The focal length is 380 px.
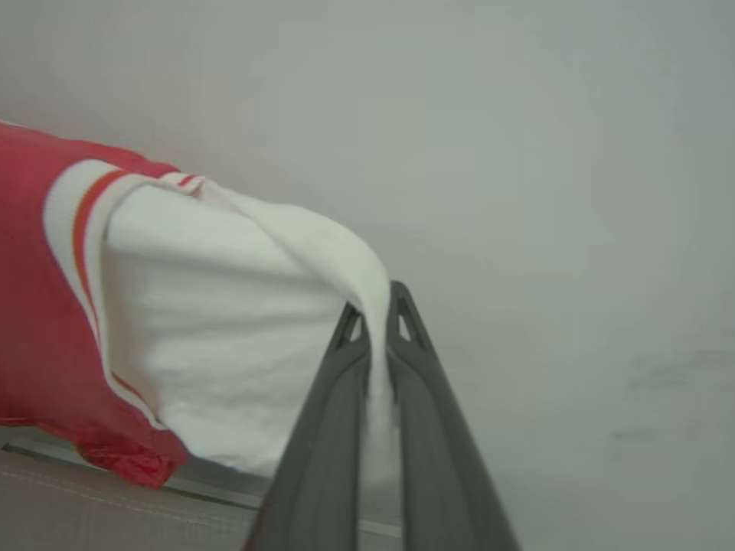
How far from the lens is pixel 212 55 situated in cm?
22.0

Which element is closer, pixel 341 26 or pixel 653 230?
pixel 341 26

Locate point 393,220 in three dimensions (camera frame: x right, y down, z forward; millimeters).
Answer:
(19, -40, 268)

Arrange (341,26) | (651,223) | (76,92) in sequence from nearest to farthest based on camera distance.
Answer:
(341,26), (76,92), (651,223)

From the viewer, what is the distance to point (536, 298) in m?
0.297

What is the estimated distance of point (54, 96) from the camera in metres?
0.235

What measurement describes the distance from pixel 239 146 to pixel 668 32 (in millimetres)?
267

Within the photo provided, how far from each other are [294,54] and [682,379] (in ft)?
1.382

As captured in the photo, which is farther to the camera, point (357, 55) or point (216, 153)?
point (216, 153)

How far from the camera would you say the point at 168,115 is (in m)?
0.238

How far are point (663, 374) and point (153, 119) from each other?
1.517 feet

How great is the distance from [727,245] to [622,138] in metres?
0.129

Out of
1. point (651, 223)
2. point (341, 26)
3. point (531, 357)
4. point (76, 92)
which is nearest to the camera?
point (341, 26)

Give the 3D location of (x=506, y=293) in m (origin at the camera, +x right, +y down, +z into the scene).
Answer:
(0.111, 0.014, 0.296)

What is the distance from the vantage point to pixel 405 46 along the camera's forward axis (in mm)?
213

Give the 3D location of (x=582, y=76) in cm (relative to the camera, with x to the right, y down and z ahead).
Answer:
(12.8, -11.9, 21.6)

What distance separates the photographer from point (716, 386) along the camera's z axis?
334mm

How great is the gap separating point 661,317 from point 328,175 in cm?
29.4

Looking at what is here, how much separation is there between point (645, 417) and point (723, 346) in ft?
0.312

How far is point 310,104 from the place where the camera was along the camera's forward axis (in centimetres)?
23.1

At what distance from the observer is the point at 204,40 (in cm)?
21.6

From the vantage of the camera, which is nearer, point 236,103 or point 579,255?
point 236,103

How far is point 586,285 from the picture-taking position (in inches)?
11.38
